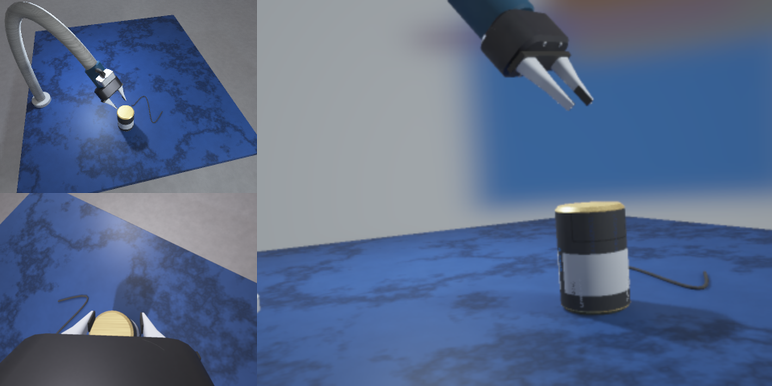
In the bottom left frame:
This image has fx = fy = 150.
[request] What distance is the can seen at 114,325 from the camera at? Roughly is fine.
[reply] 245 mm
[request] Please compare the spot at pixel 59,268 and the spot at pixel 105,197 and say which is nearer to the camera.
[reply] The spot at pixel 59,268
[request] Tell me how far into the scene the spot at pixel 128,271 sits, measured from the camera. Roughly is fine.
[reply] 391 mm
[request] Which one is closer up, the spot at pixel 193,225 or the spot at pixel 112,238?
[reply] The spot at pixel 112,238
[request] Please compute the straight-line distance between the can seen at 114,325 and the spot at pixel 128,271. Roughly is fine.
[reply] 181 mm
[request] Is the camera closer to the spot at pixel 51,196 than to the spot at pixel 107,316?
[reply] No
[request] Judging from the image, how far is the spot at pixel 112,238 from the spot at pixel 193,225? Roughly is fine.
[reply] 1311 mm
